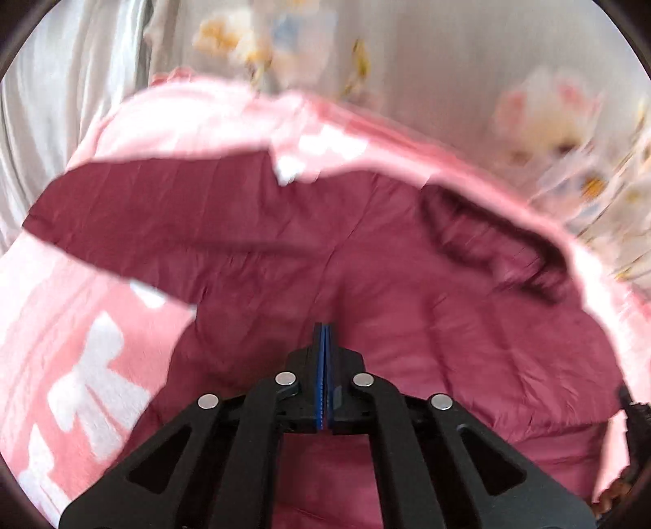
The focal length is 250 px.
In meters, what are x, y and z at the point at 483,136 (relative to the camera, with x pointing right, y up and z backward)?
(0.253, 0.204, -0.299)

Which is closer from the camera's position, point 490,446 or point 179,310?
point 490,446

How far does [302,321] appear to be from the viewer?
0.538ft

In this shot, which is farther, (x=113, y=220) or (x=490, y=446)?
(x=113, y=220)

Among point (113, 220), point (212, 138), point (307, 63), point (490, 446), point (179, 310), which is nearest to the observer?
point (490, 446)

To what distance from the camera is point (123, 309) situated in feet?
0.479

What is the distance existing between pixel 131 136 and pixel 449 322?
1.424 feet

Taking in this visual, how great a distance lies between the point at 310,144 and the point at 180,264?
0.259m

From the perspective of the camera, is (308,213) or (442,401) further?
(308,213)

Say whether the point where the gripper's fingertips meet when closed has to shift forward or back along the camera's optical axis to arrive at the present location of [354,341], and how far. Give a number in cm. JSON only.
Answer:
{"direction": "forward", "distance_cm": 2.4}

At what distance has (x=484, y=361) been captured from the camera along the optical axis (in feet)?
0.516

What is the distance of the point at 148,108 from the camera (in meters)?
0.264

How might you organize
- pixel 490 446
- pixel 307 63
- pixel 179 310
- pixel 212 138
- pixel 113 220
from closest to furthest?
pixel 490 446, pixel 179 310, pixel 113 220, pixel 212 138, pixel 307 63

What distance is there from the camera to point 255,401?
2.46 inches

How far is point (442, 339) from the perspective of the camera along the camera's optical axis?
0.166m

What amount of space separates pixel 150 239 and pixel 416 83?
0.400 m

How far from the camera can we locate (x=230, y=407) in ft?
0.217

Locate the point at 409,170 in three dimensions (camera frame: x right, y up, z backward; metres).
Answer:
(0.128, 0.143, -0.345)

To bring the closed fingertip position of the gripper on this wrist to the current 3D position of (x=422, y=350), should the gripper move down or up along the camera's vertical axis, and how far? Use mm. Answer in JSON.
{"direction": "down", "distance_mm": 25}

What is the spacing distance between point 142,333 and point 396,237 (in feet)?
0.757

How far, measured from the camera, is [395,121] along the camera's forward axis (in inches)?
14.25

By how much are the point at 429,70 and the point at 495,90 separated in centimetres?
10.3

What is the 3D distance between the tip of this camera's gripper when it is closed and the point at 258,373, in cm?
5.1

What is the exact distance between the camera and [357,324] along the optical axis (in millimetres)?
163

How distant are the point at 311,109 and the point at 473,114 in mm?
273

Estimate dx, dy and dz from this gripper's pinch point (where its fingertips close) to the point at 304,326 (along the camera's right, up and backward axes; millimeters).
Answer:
(-13, -6, -32)

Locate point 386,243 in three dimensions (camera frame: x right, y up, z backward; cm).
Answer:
(5.6, 2.0, -22.1)
